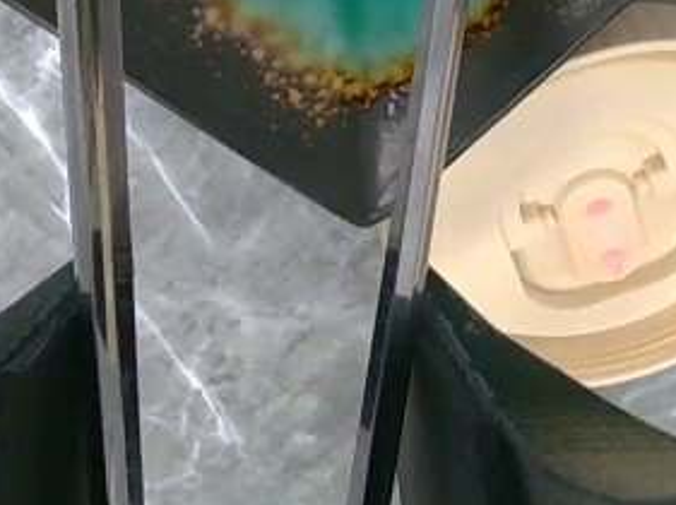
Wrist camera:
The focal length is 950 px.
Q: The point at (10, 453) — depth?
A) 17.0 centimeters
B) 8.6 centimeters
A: B
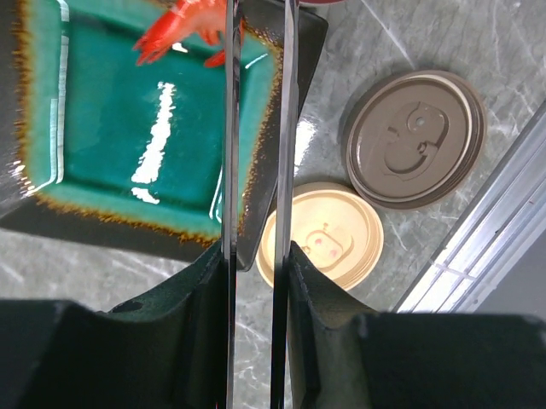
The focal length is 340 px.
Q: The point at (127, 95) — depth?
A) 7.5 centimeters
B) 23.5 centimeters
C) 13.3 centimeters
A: B
